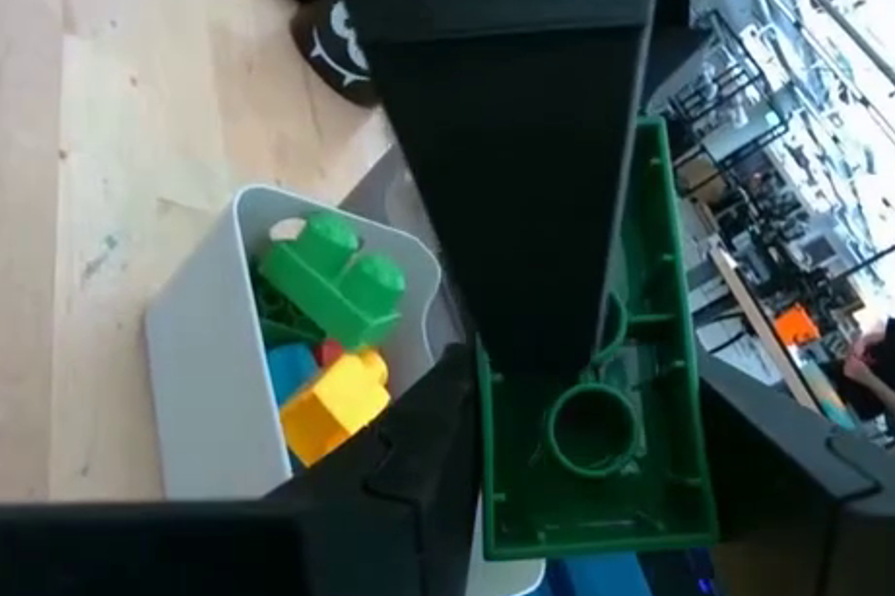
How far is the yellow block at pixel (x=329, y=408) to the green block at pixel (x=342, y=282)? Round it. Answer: About 6 centimeters
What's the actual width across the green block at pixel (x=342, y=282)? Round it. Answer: About 4 centimeters
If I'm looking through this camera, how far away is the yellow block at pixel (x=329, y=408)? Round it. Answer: About 26 centimeters
